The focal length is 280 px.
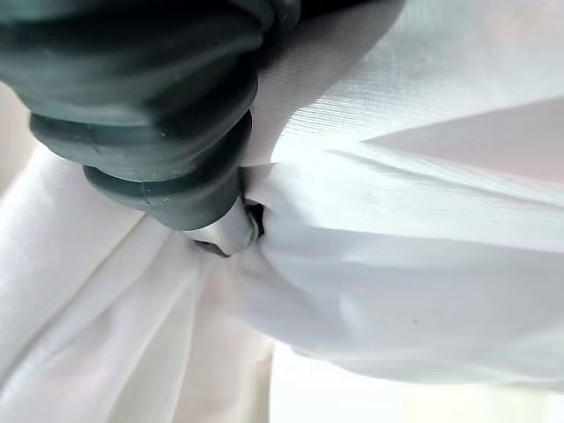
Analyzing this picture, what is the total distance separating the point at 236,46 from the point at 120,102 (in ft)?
0.100

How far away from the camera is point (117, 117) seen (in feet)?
0.216

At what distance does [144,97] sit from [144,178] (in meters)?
0.023

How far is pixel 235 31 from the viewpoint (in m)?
0.064

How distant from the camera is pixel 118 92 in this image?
6.0cm

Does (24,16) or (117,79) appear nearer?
(117,79)

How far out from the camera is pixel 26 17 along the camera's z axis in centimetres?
8.9

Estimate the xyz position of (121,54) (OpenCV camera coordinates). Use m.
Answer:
(-0.029, -0.033, 0.054)

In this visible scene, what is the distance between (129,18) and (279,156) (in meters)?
0.041

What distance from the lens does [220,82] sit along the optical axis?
72 mm

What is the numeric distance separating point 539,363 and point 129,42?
213 millimetres

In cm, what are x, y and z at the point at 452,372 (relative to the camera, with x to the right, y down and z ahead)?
(10.2, 8.3, 15.5)

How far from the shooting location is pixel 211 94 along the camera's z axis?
7.1 centimetres

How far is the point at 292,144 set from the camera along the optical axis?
0.068 m

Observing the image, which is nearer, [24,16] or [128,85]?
[128,85]

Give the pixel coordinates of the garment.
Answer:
[415, 265]

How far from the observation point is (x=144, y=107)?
64 mm
